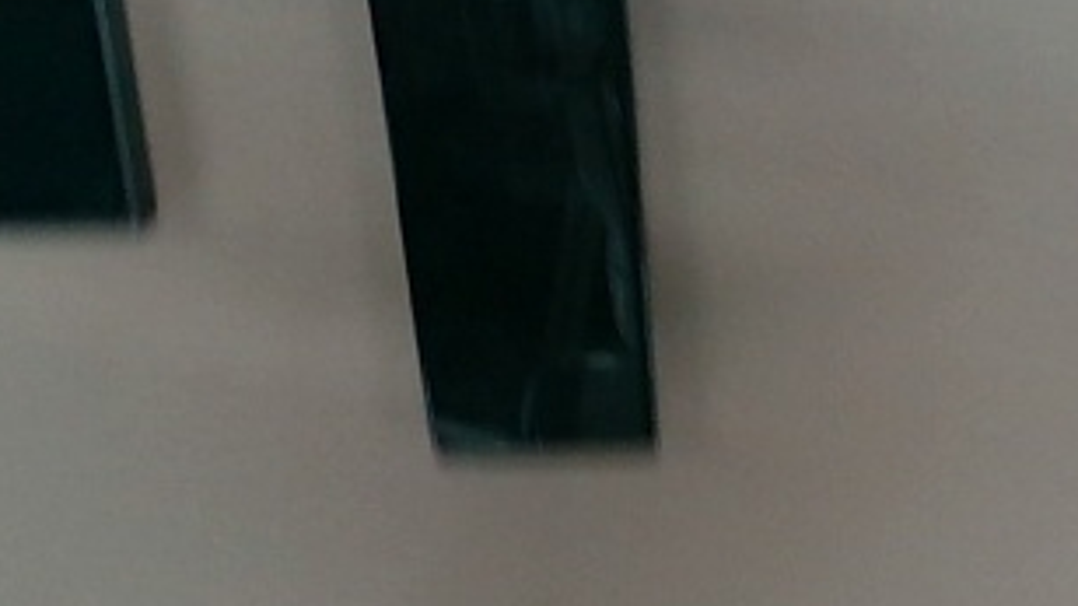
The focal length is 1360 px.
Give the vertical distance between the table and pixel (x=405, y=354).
approx. 0.000 metres
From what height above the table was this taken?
approx. 0.375 metres
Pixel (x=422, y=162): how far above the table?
approx. 0.015 metres
